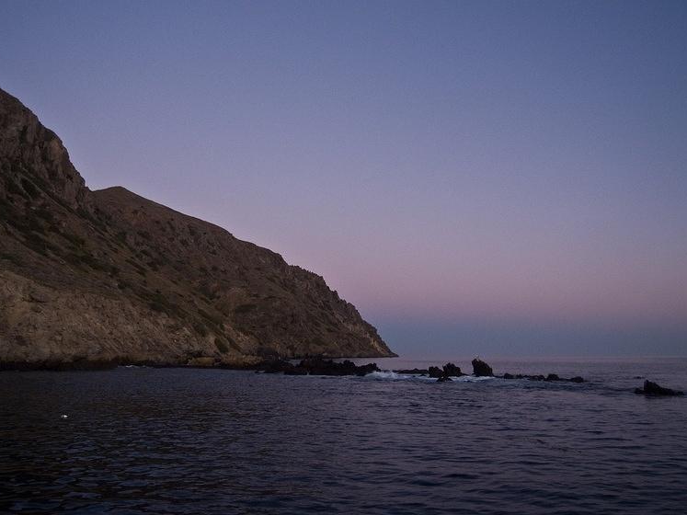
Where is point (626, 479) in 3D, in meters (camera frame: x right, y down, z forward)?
(10.21, 8.01, 19.71)

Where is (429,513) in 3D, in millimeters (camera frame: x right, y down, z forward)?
(2373, 7107, 15161)

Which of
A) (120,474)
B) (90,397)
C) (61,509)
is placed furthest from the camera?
(90,397)

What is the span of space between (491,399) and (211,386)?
95.4 ft

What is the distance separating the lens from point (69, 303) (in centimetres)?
7778

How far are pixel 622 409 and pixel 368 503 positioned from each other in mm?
33892

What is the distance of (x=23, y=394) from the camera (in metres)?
40.5

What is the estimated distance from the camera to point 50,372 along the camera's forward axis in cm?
6348

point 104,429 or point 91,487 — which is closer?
point 91,487

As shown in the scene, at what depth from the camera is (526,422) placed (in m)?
34.9

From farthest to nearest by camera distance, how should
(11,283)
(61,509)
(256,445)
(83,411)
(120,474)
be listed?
(11,283) > (83,411) > (256,445) > (120,474) > (61,509)

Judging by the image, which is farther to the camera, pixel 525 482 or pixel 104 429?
pixel 104 429

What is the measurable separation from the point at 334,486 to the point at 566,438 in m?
16.1

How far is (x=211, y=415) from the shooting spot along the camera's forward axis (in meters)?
35.5

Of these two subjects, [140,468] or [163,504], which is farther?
[140,468]

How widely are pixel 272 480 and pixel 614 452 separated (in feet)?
52.6

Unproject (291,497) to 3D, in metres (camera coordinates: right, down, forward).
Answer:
(-1.59, 7.30, 16.57)

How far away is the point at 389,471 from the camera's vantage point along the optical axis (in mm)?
20440

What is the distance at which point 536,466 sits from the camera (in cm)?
2169

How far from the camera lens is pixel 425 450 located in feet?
81.6

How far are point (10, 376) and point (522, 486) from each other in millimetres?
53707

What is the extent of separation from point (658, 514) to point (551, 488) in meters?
3.38

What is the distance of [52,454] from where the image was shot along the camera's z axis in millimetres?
21190
